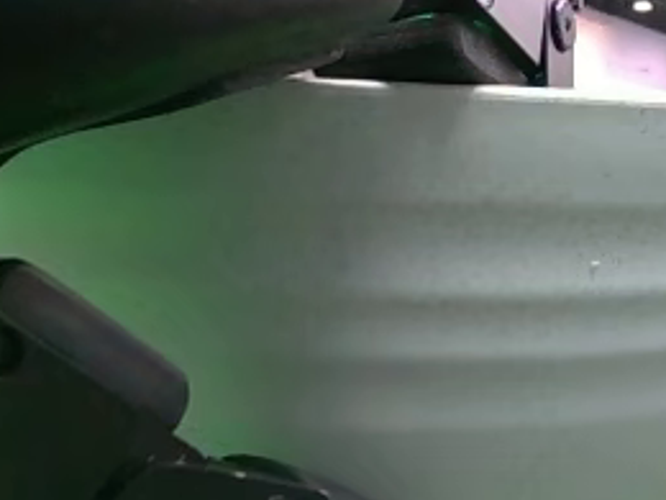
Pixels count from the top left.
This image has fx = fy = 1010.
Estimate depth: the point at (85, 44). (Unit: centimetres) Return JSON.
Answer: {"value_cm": 6.5}
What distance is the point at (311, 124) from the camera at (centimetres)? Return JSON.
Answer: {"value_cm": 10.3}
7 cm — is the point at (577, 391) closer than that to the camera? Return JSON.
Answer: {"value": false}
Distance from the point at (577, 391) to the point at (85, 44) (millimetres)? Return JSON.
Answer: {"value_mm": 75}
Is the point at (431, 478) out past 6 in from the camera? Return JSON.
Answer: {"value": false}
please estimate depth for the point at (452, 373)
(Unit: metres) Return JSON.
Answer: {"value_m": 0.113}
